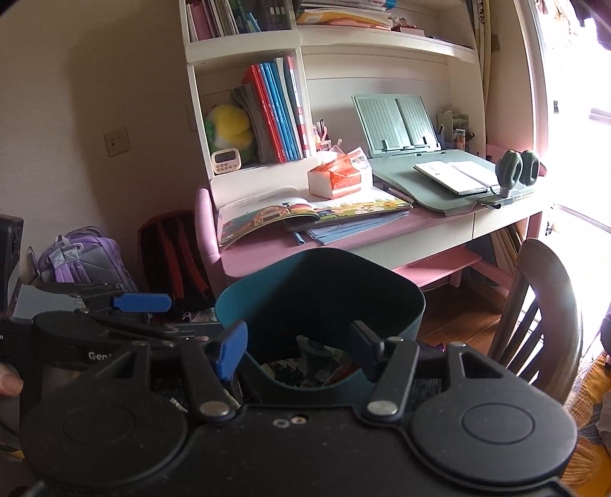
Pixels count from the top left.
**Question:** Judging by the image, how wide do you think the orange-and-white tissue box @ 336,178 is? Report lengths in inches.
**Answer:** 3.3 inches wide.

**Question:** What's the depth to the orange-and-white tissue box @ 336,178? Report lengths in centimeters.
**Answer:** Roughly 60.3 centimeters from the viewpoint.

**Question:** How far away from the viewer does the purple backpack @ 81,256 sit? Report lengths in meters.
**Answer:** Somewhere near 0.679 meters.

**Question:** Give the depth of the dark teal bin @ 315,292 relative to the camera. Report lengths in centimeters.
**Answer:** I'd estimate 48.2 centimeters.

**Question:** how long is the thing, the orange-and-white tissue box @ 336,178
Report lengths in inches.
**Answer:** I'd put the orange-and-white tissue box @ 336,178 at 6.2 inches.

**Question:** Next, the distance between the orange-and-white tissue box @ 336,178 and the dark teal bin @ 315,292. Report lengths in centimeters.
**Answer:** I'd say 26.8 centimeters.

